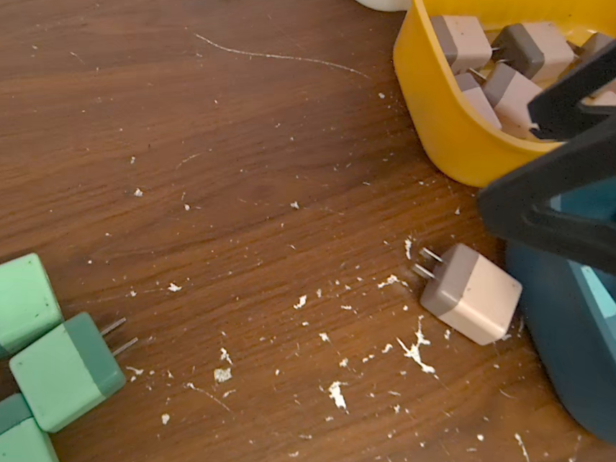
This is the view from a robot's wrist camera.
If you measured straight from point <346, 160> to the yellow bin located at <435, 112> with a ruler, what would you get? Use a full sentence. In the real scene, point <346, 160> and the yellow bin located at <435, 112> are separated by 6.6 centimetres, point to point.
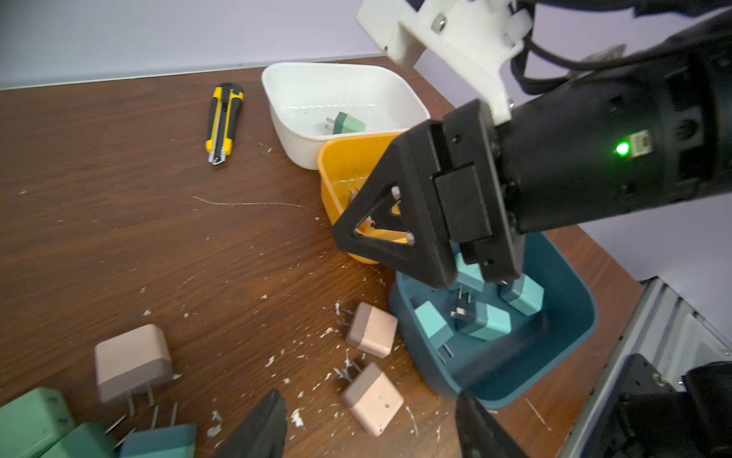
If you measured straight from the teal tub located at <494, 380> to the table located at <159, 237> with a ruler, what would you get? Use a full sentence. In the real scene, the teal tub located at <494, 380> and the table located at <159, 237> are separated by 39.3 centimetres, point to point.
